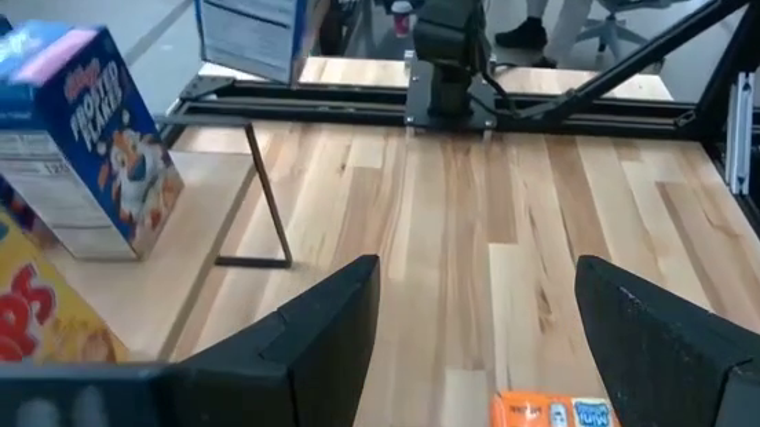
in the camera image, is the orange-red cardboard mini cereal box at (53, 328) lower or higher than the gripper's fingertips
Lower.
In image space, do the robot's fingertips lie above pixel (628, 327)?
Yes.
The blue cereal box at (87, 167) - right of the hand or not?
No.
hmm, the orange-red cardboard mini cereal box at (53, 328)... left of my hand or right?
Left.
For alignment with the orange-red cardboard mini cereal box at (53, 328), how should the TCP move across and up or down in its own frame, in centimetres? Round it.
17 cm left; 6 cm down.
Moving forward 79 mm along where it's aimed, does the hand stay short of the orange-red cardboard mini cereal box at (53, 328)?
No.
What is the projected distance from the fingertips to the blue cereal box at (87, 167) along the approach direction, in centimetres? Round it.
Roughly 13 cm.
